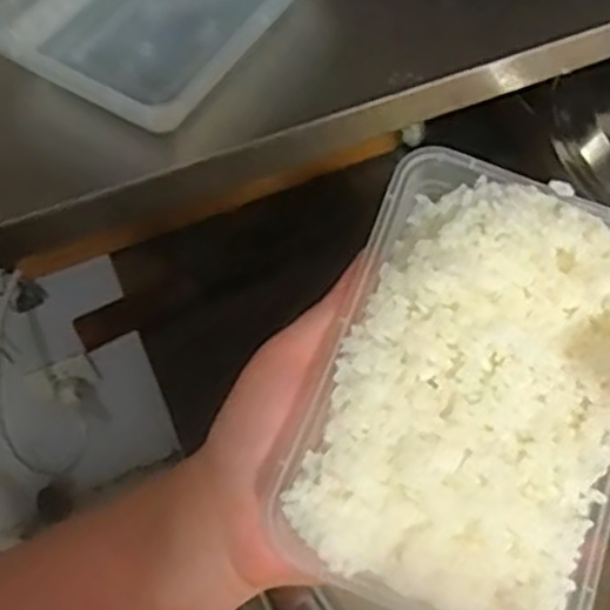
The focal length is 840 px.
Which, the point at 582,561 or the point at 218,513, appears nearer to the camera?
the point at 582,561

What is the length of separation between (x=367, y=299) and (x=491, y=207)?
5.9 centimetres

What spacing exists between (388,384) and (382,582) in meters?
0.065

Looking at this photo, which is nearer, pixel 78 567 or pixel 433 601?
pixel 433 601

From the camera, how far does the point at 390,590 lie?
283 millimetres

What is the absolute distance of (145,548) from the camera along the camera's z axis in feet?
1.068

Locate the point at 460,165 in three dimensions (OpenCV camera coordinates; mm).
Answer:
(63, -57, 337)

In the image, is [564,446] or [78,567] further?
[78,567]

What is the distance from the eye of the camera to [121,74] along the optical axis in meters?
0.421

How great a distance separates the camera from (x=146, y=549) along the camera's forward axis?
0.325 meters

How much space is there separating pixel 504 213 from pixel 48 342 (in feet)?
2.944

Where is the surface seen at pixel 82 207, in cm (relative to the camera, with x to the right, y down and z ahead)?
(-10.3, -4.6, 39.2)

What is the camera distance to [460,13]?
0.589m

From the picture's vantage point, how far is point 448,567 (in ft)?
0.929

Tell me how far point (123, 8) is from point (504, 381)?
0.292 meters

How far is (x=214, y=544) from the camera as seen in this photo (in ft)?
1.061

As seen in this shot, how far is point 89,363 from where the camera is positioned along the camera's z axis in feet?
3.853

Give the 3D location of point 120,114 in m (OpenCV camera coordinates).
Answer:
(-0.086, -0.090, 0.392)

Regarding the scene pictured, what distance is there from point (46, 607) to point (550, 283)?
225 mm

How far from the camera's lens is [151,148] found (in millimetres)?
407

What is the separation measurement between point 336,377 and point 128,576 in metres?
0.110
